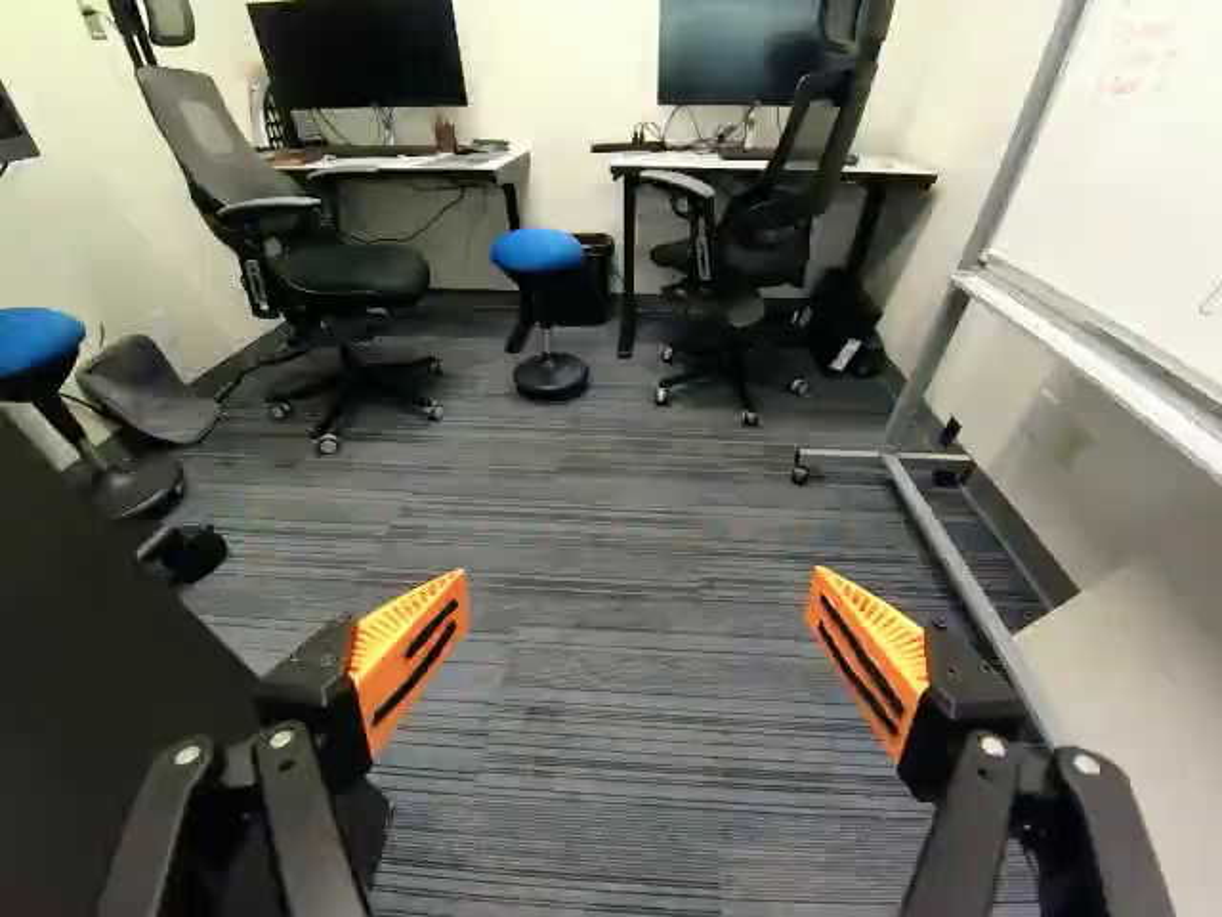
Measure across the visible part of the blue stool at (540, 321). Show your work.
True span ~ 62.7 cm
Edge pixels: (536, 229), (544, 401)
Span in the image = sqrt((544 - 536)**2 + (401 - 229)**2) = 172 px
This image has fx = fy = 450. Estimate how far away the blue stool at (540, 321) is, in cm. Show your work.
Depth = focal length * true span / span in the image = 450 * 62.7 / 172 = 164.0 cm
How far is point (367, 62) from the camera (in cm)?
180.6
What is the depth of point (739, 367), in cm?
201.6
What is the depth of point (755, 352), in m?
2.303
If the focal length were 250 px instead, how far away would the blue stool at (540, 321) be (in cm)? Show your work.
Depth = focal length * true span / span in the image = 250 * 62.7 / 172 = 91.1 cm
